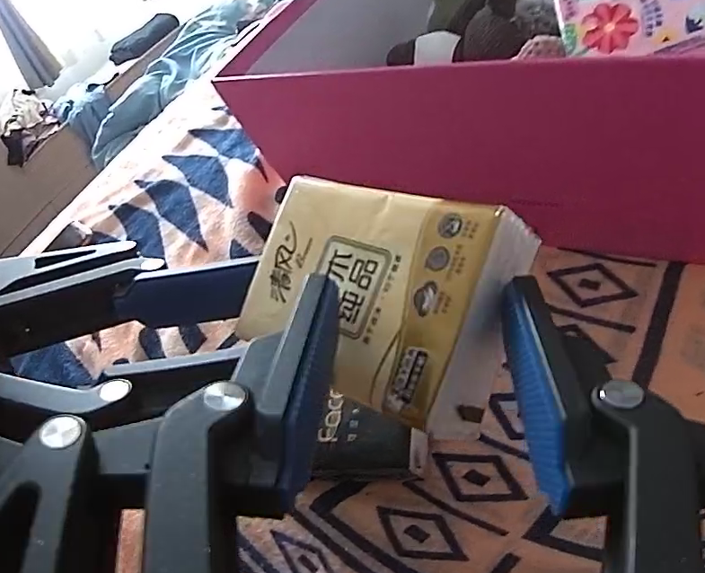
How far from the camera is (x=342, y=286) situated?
13.7cm

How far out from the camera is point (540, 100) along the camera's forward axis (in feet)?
0.572

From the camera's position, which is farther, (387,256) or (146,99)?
(146,99)

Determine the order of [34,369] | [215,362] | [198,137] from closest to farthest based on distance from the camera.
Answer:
[215,362]
[34,369]
[198,137]

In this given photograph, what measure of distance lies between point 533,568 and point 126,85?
232.4cm

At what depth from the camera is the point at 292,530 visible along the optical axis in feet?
0.739

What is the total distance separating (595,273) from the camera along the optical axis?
0.230 m

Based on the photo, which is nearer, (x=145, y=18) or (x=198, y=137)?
(x=198, y=137)

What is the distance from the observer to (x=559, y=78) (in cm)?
16.2

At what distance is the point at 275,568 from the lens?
217mm

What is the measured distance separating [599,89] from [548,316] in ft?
0.316

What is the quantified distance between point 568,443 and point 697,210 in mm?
148

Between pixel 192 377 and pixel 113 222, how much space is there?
16.60 inches

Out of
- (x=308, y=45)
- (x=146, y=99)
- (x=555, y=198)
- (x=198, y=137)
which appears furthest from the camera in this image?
(x=146, y=99)

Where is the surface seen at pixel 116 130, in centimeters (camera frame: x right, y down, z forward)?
(-51.1, -30.4, 107.1)

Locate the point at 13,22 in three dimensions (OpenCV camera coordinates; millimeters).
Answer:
(-1498, -1005, 1844)

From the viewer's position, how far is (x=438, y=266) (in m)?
0.122

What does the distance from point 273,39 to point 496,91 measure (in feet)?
0.639

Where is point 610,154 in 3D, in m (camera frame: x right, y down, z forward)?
(0.092, -0.044, 0.179)

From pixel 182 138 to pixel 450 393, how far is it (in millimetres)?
491

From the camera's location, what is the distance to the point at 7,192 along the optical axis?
1.850 metres

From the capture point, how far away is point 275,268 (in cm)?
15.4
